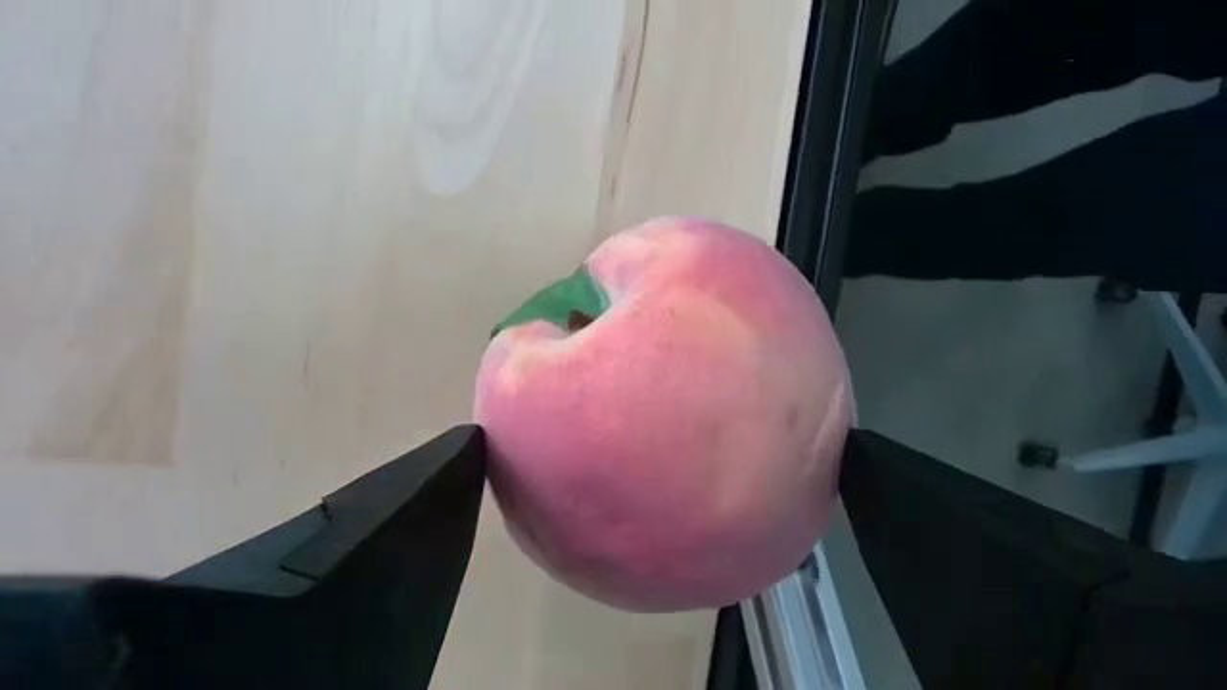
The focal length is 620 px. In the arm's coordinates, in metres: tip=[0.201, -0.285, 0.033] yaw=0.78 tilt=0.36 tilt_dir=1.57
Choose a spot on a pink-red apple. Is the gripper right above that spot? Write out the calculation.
Pink-red apple: at (662, 411)
Going straight down, the gripper lands at: (674, 458)
Gap right in the image ~ -0.008 m
Gap up in the image ~ 0.012 m
Image right, in the arm's axes = (cos(yaw), sin(yaw)) = (cos(0.78), sin(0.78)) = (0.711, 0.703)
Image up, in the arm's axes = (-sin(yaw), cos(yaw)) = (-0.703, 0.711)
Move = gap right * image right + gap up * image up = -0.008 * (0.711, 0.703) + 0.012 * (-0.703, 0.711) = (-0.014, 0.003) m
New position = tip + move = (0.201, -0.285) + (-0.014, 0.003) = (0.187, -0.282) m
Distance to move = sqrt((-0.014)**2 + 0.003**2) = 0.014 m
Lined up (within 0.02 m)? 0.014 < 0.02, so yes
